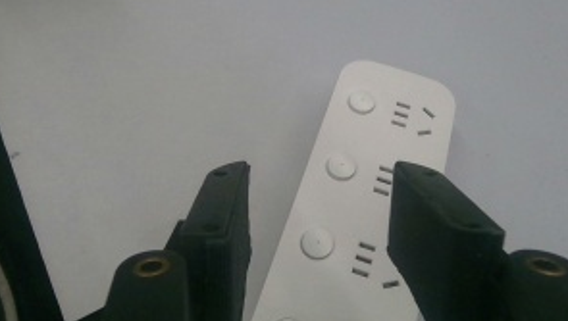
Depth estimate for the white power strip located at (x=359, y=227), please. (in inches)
~7.7 in

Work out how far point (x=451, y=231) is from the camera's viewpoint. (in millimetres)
~74 mm

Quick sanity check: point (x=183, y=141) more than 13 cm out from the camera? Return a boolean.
true

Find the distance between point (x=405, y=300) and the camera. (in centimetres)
~18.2 cm

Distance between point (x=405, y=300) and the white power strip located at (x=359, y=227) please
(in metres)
~0.038 m

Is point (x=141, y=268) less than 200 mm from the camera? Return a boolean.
true

